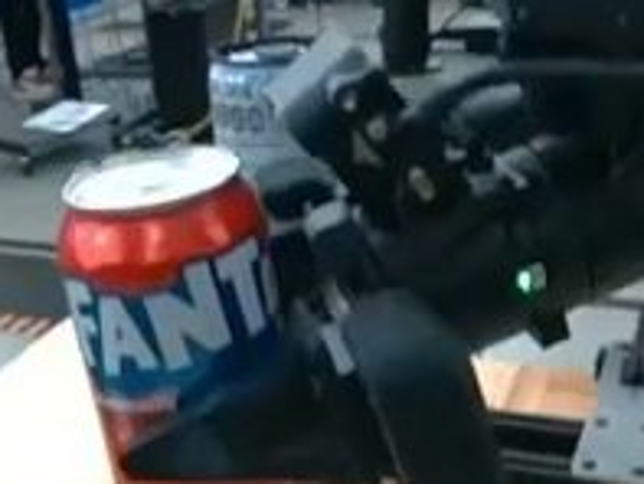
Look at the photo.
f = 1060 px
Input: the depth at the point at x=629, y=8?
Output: 29.2 cm
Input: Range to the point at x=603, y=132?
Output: 32.6 cm
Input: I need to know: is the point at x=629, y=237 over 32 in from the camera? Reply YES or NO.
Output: NO
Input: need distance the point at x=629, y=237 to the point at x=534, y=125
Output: 4.5 cm
